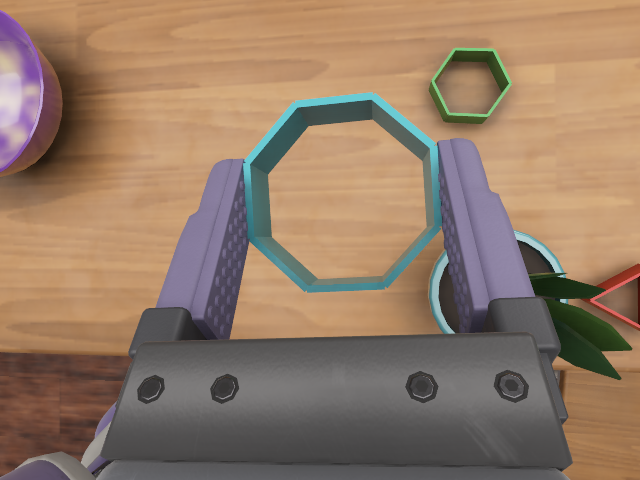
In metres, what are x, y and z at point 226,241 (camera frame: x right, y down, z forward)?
(-0.024, 0.000, 0.107)

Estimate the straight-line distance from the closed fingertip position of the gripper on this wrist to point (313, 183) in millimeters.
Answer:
234

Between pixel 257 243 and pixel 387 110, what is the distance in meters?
0.053

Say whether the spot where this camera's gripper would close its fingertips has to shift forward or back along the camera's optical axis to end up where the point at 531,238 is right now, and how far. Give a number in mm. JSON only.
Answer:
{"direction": "forward", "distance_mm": 133}

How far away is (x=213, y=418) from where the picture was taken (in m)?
0.066

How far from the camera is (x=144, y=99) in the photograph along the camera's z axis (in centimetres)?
38.4

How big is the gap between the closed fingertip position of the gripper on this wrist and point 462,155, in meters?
0.036

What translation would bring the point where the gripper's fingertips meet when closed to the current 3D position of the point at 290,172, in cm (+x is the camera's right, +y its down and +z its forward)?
(-3.2, -3.7, 23.5)

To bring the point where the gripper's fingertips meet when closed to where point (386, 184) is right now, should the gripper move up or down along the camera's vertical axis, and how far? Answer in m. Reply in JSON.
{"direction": "up", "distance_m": 0.025}

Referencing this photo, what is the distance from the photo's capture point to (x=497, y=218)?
0.313 ft

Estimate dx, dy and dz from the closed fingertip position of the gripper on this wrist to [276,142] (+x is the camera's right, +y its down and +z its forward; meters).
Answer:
(-0.020, -0.008, -0.001)

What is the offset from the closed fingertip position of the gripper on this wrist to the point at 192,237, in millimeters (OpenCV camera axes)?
(-39, 21, -22)

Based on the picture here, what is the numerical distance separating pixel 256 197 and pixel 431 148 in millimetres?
53

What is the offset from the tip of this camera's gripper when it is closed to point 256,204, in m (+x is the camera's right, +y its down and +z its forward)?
(-0.026, 0.011, -0.001)

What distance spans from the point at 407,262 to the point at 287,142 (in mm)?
55

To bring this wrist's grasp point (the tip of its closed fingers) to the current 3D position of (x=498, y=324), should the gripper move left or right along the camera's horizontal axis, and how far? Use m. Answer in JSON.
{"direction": "right", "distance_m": 0.027}

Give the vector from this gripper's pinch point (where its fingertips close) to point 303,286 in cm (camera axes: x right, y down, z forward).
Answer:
(-1.1, 3.5, -0.8)

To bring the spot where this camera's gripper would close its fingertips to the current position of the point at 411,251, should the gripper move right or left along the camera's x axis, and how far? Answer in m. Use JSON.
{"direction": "right", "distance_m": 0.019}

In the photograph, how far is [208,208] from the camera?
0.369 feet

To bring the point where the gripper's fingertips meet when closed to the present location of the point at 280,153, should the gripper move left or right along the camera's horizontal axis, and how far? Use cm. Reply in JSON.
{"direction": "left", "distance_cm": 1.9}
